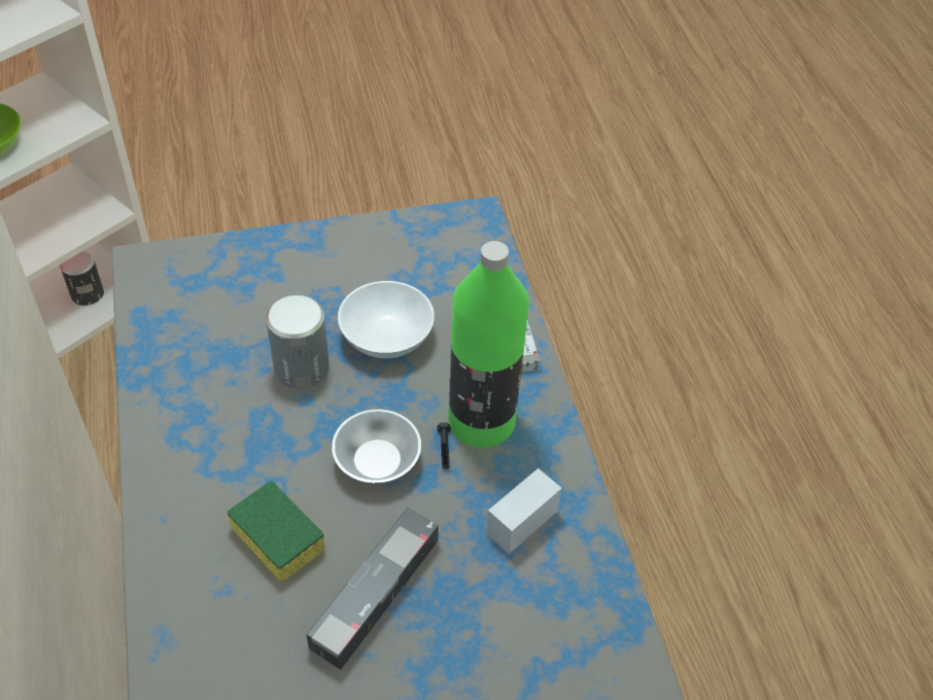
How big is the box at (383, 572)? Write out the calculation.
True size: about 19.8 cm
Opposite edges: (321, 655), (425, 518)
Size in pixels = sqrt((425 - 321)^2 + (655 - 518)^2) = 172 px
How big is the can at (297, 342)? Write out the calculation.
True size: about 12.4 cm
Opposite edges: (293, 295), (302, 387)
Size in pixels = sqrt((302 - 293)^2 + (387 - 295)^2) = 92 px
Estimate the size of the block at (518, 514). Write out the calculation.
True size: about 10.0 cm
Opposite edges: (492, 538), (554, 482)
Size in pixels = sqrt((554 - 492)^2 + (538 - 482)^2) = 84 px
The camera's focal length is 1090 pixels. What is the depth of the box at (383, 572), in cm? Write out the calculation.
Distance = focal length * true size / size in pixels = 1090 * 19.8 / 172 = 125.5 cm
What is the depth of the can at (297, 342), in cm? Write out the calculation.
Distance = focal length * true size / size in pixels = 1090 * 12.4 / 92 = 146.9 cm
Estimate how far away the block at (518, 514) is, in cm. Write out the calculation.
Distance = focal length * true size / size in pixels = 1090 * 10.0 / 84 = 129.8 cm
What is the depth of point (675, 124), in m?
3.012
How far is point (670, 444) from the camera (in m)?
2.312
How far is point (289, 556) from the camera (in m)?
1.245
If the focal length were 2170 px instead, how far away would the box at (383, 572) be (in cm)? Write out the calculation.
Distance = focal length * true size / size in pixels = 2170 * 19.8 / 172 = 249.8 cm
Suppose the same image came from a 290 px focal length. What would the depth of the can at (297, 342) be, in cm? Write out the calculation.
Distance = focal length * true size / size in pixels = 290 * 12.4 / 92 = 39.1 cm
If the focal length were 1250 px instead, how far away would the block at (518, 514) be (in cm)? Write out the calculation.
Distance = focal length * true size / size in pixels = 1250 * 10.0 / 84 = 148.8 cm
